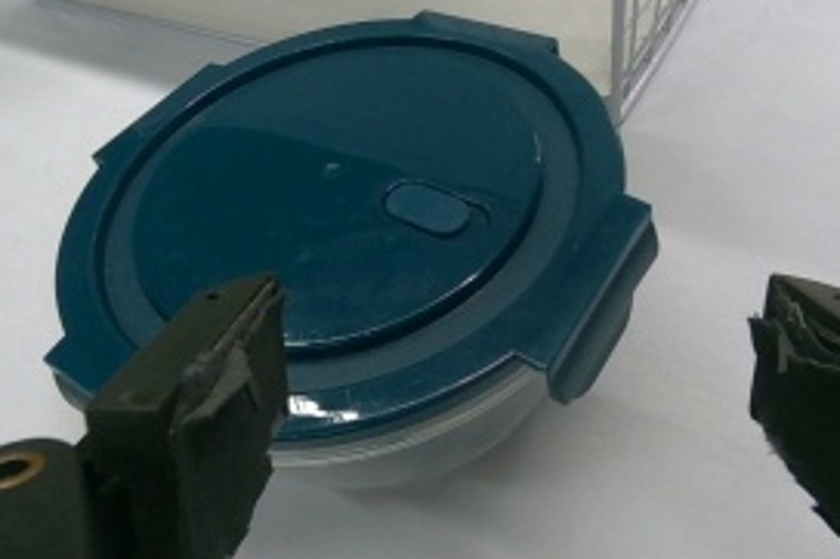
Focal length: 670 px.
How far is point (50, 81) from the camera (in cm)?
36.3
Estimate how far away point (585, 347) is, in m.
0.14
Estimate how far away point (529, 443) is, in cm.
19.7
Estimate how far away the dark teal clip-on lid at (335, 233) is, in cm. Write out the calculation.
Physical size ≈ 14.1 cm
Endpoints: (56, 283), (621, 183)
Size in pixels = √((621 - 56)² + (283 - 183)²) = 574 px
Depth = focal length · physical size / size in pixels = 670 · 14.1 / 574 = 16.5 cm
